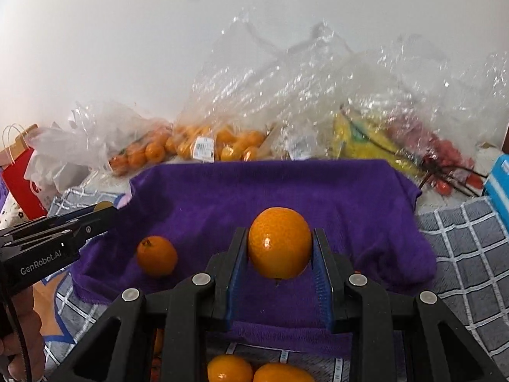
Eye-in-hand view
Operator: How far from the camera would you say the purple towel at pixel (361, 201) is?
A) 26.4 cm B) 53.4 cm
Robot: A)
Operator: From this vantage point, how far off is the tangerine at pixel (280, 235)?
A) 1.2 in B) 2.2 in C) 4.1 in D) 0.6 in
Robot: C)
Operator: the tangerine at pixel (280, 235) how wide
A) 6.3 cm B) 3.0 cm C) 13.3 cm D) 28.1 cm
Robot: B)
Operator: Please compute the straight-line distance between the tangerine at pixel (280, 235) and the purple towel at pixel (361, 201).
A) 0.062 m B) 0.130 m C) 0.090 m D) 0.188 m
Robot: D)
